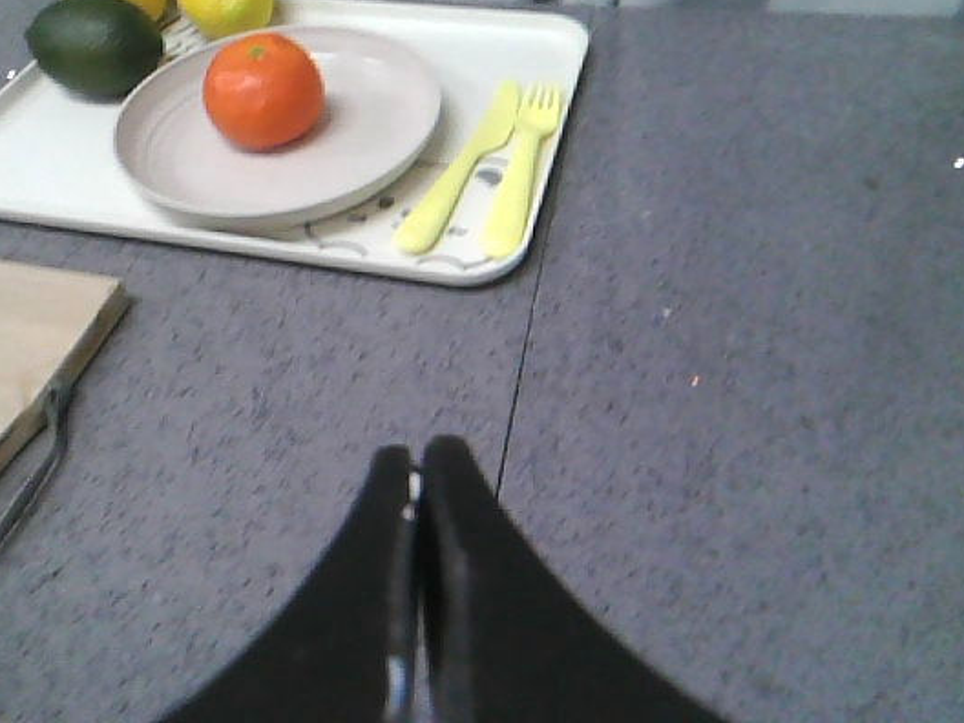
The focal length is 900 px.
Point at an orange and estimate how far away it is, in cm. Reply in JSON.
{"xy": [263, 94], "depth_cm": 51.3}
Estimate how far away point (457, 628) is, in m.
0.076
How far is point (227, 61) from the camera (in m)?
0.524
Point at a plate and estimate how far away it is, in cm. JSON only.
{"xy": [214, 185], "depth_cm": 53.2}
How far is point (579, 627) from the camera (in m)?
0.073
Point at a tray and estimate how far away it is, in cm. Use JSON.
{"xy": [31, 157], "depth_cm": 56.8}
